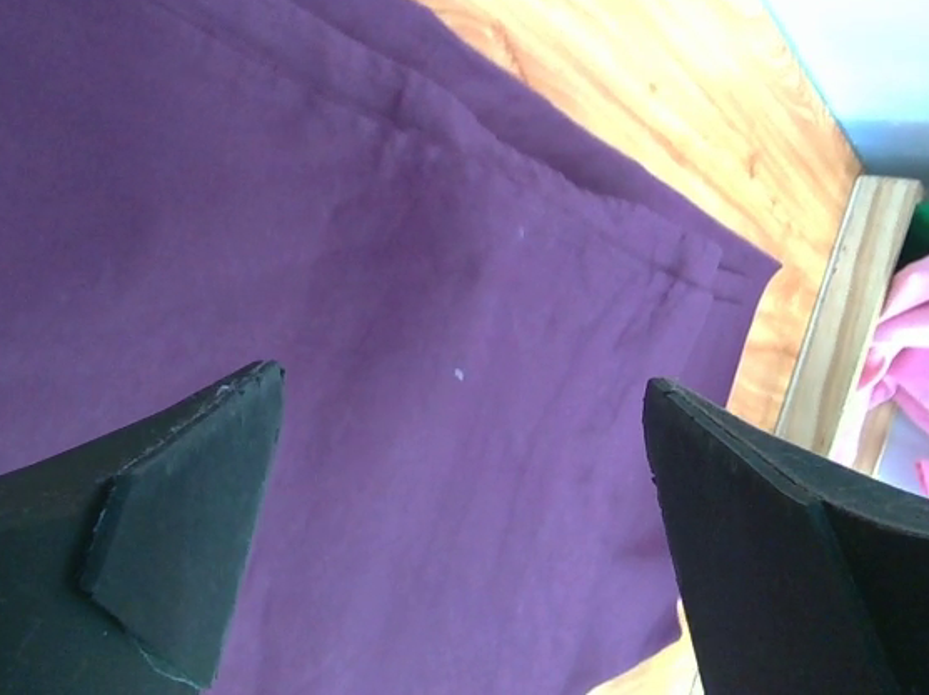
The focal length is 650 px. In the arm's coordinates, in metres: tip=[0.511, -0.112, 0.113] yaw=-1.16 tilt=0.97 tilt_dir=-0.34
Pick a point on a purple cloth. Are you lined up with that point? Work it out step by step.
Purple cloth: at (336, 229)
Where the gripper would land if it went straight down: (299, 321)
Error right in the image ≈ 0.015 m
Error up in the image ≈ 0.026 m
Image right, in the arm's axes = (cos(yaw), sin(yaw)) = (cos(-1.16), sin(-1.16)) = (0.399, -0.917)
Image up, in the arm's axes = (-sin(yaw), cos(yaw)) = (0.917, 0.399)
Move = error right × image right + error up × image up = 0.015 × (0.399, -0.917) + 0.026 × (0.917, 0.399) = (0.030, -0.003) m
New position = tip + move = (0.511, -0.112) + (0.030, -0.003) = (0.541, -0.115) m
Distance to move = √(0.030² + (-0.003)²) = 0.030 m
Lined up (within 0.02 m)? 0.030 ≥ 0.02, so no
